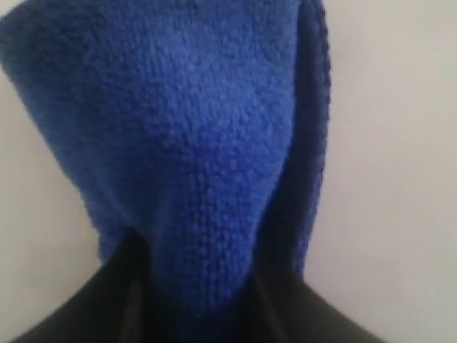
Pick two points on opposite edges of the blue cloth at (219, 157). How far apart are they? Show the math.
Actual size ≈ 6.8 cm
Opposite edges: (90, 216), (327, 109)
Size in the image = sqrt((327 - 90)^2 + (216 - 109)^2) = 260 px
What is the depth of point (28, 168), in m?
0.143
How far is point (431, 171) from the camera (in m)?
0.136
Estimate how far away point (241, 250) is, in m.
0.093
